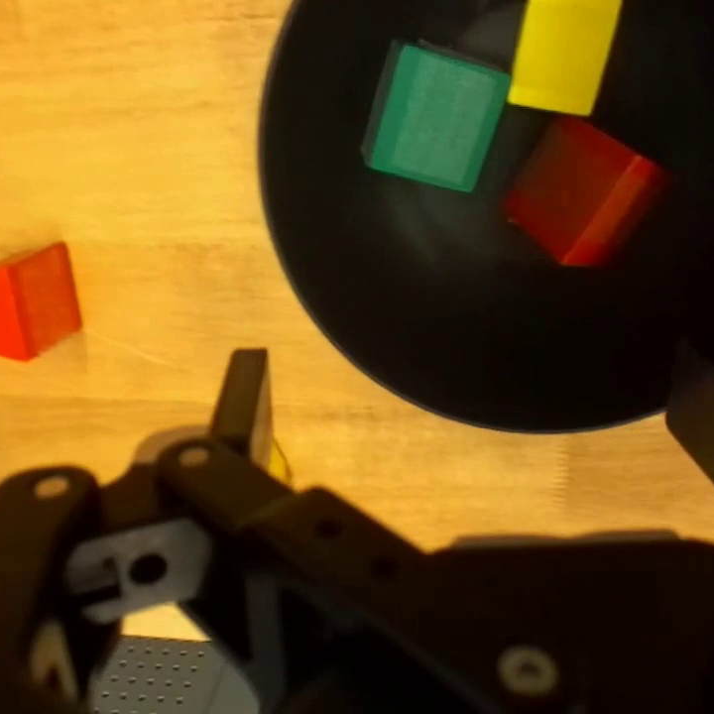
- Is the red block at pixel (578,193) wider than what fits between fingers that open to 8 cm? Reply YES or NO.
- NO
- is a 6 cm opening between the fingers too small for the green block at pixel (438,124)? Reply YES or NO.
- NO
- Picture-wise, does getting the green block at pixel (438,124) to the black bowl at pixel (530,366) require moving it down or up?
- down
